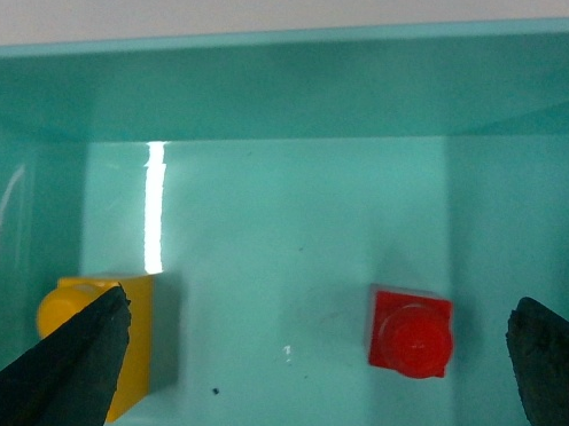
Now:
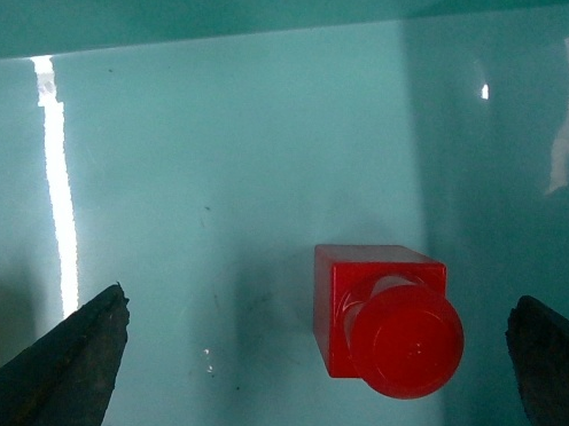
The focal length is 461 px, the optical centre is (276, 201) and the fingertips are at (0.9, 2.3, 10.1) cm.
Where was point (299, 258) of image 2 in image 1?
[359, 291]
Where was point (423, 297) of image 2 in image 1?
[432, 317]
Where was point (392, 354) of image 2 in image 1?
[406, 346]
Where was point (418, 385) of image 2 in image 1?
[421, 367]
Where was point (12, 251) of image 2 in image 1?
[174, 262]
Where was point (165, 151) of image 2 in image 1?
[277, 209]
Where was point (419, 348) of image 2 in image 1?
[423, 345]
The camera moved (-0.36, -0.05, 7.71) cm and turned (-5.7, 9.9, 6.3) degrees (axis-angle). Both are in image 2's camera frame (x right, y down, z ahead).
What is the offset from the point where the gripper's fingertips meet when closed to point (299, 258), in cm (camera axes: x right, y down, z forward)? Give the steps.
In image 1: (359, 291)
Lens distortion: small
With the camera's turn undone = (359, 291) rotated by (5.7, -9.9, -6.3) degrees = (285, 238)
Disparity in y = 238 − 258 = -20 px
Pixels from centre = 238 − 201 = 37 px
Depth = (focal length × move down − pixels from centre × move ahead) / disparity = (461 × (-0.05) − 37 × 7.71) / (-20) = (-23.05 − 285.27) / (-20) = -308.32 / (-20) = 15.4 cm
Right of the camera = (x − centre x) × depth / focal length = (299 − 276) × 15.4 / 461 = 0.8 cm
Down from the camera = (y − centre y) × depth / focal length = (258 − 201) × 15.4 / 461 = 1.9 cm
From the fingertips = (right, down, depth) − fingertips = (0.8, 1.9, 15.4) − (0.9, 2.3, 10.1) = (-0.1, -0.4, 5.3) cm
Between the fingers? no
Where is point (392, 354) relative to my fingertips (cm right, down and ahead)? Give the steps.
In image 1: (406, 346)
Lens distortion: small
With the camera's turn undone = (406, 346) rotated by (5.7, -9.9, -6.3) degrees = (333, 283)
Disparity in y = 283 − 354 = -71 px
Pixels from centre = 283 − 201 = 82 px
Depth = (focal length × move down − pixels from centre × move ahead) / disparity = (461 × (-0.05) − 82 × 7.71) / (-71) = (-23.05 − 632.22) / (-71) = -655.27 / (-71) = 9.2 cm
Right of the camera = (x − centre x) × depth / focal length = (392 − 276) × 9.2 / 461 = 2.3 cm
Down from the camera = (y − centre y) × depth / focal length = (354 − 201) × 9.2 / 461 = 3.1 cm
From the fingertips = (right, down, depth) − fingertips = (2.3, 3.1, 9.2) − (0.9, 2.3, 10.1) = (1.4, 0.8, -0.9) cm
Between the fingers? yes
